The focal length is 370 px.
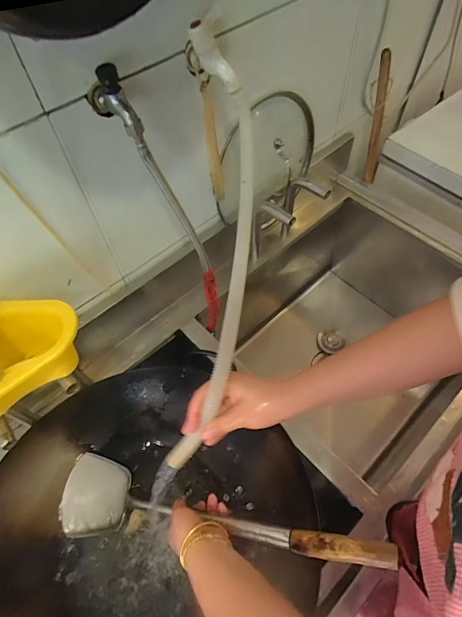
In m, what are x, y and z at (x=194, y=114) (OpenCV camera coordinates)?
(-0.050, -0.264, 0.508)

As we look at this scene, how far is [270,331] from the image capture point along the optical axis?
1060 mm

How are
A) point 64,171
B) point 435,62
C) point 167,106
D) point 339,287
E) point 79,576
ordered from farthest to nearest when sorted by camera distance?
point 339,287 → point 435,62 → point 79,576 → point 167,106 → point 64,171

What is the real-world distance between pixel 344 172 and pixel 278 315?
16.30 inches

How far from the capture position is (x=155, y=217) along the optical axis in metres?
0.58

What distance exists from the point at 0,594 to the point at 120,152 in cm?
65.0

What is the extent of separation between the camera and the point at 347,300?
3.577ft

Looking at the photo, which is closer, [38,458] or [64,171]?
[64,171]

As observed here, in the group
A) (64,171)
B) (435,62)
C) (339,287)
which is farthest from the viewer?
(339,287)

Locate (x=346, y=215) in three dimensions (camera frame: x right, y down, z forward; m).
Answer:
(0.313, -0.253, 1.010)

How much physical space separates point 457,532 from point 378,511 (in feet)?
1.20

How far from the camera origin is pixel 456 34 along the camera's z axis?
2.580 feet

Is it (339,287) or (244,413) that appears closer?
(244,413)

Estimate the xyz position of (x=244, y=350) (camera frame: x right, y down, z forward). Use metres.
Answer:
(0.037, 0.117, 1.033)

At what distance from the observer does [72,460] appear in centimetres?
64.5

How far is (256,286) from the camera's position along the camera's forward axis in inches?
40.78

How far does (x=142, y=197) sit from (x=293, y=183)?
11.85 inches

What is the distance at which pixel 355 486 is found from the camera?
1.907 ft

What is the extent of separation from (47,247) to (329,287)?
0.80 meters

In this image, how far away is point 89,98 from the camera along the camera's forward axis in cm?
40.8

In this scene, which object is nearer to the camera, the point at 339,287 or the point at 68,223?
the point at 68,223

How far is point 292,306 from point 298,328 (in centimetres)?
6.4

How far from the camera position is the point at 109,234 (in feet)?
1.83
